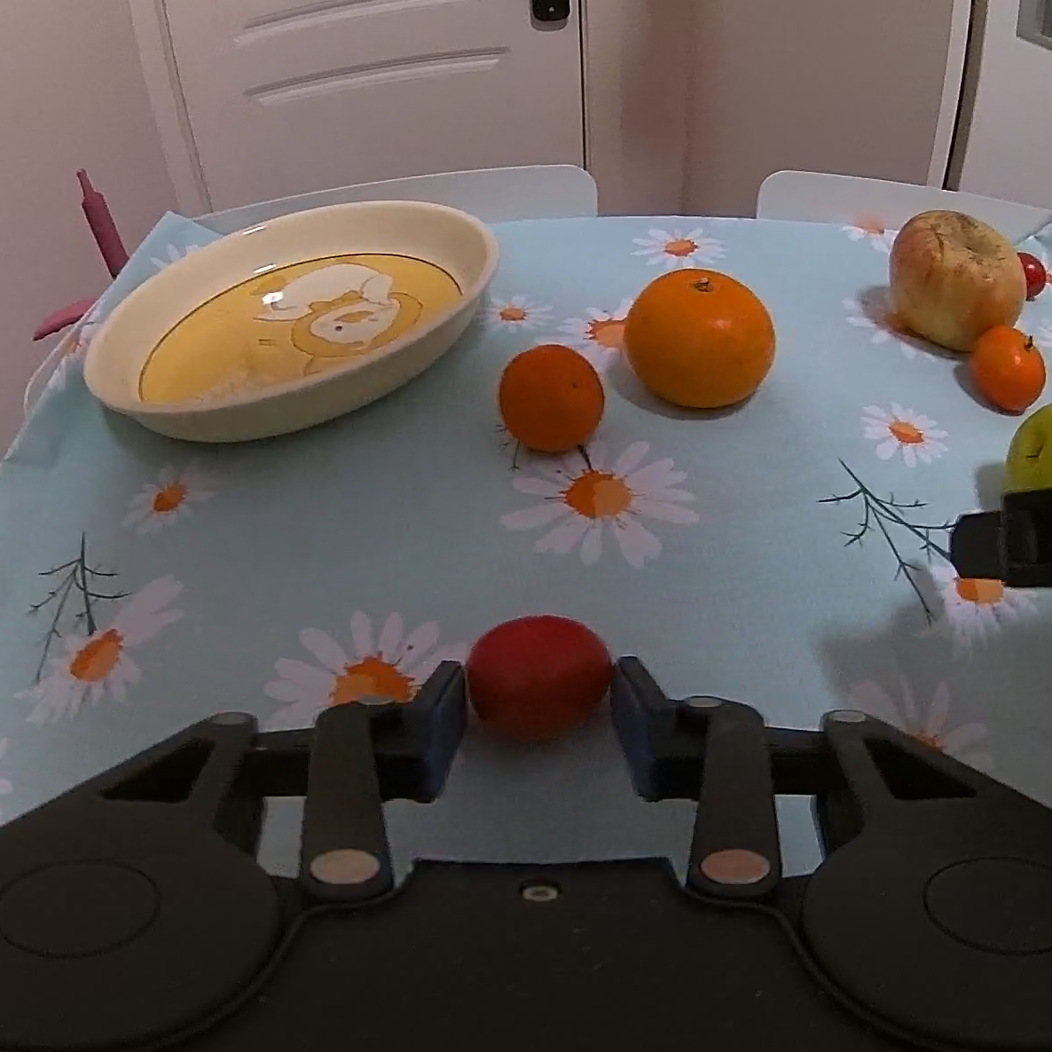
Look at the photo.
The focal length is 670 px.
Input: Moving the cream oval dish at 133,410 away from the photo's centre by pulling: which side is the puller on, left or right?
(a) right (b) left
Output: (b) left
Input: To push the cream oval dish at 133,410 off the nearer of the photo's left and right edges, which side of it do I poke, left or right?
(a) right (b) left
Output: (a) right
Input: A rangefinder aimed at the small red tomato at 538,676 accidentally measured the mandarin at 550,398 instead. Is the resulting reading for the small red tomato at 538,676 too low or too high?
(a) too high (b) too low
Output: (a) too high
